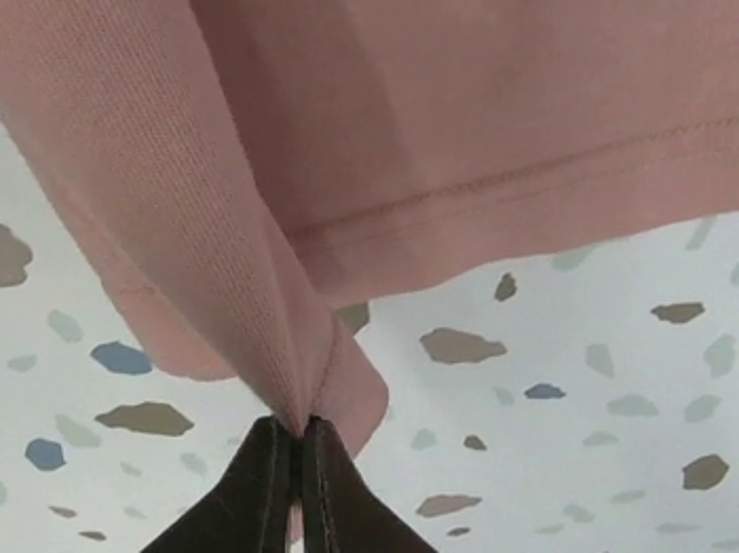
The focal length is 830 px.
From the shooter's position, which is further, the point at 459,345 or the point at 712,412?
the point at 712,412

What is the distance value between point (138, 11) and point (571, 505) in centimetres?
21.9

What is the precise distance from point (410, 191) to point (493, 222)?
0.84 inches

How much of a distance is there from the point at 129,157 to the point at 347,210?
73mm

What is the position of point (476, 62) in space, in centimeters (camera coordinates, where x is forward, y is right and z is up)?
(16.4, 2.0, 4.1)

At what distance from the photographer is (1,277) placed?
0.629ft

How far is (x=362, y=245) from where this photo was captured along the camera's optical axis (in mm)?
191

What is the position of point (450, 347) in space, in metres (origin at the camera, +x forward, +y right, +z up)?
(0.218, 0.021, -0.019)

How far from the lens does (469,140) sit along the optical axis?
6.91 inches

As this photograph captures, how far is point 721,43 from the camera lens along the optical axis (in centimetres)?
16.5

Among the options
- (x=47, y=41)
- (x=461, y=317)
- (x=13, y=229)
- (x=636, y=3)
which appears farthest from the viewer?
(x=461, y=317)

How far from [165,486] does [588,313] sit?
137mm

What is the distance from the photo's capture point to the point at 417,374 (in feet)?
0.737

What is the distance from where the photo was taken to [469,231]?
19.1cm

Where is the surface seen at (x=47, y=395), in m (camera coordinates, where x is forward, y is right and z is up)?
(0.221, -0.089, -0.033)

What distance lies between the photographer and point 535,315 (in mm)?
212

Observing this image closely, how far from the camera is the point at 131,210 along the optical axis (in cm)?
12.3

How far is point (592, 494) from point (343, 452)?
0.171 meters

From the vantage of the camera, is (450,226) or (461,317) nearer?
(450,226)

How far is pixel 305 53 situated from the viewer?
0.159 m

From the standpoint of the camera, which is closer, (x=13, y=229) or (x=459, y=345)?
(x=13, y=229)

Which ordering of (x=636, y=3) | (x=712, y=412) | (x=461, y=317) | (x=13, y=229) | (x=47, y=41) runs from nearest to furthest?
(x=47, y=41) → (x=636, y=3) → (x=13, y=229) → (x=461, y=317) → (x=712, y=412)

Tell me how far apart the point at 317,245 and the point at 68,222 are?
56mm
